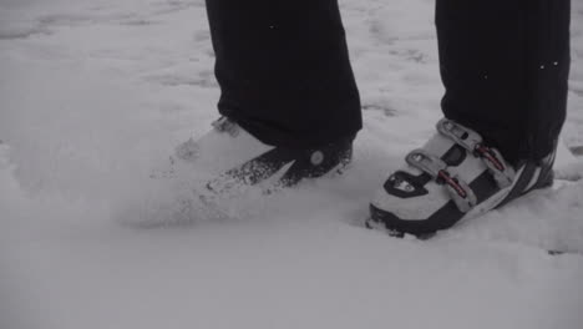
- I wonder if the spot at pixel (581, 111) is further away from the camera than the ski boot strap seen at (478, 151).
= yes
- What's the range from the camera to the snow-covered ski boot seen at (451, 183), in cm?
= 112.6
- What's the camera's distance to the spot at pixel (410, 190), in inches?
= 44.4
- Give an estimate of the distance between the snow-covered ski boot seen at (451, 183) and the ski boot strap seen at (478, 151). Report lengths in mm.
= 62
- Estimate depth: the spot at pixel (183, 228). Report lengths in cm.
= 113.3
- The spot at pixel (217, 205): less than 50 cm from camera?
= no
